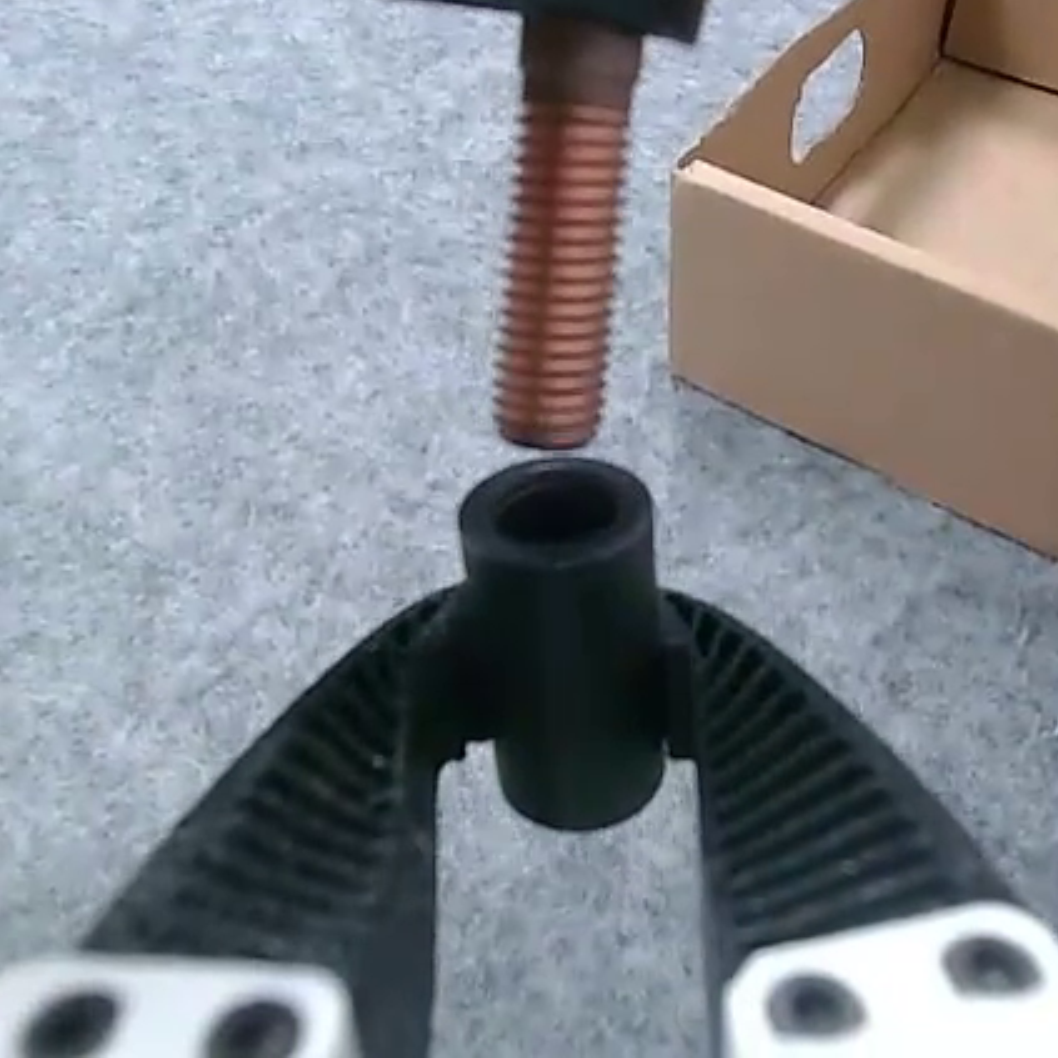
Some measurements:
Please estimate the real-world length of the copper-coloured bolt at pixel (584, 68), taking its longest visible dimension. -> Maybe 0.038 m.
